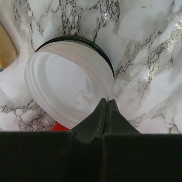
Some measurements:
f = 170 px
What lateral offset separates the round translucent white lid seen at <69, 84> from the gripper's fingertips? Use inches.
Left by 1.6 in

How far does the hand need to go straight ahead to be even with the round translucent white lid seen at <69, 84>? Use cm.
2.6 cm

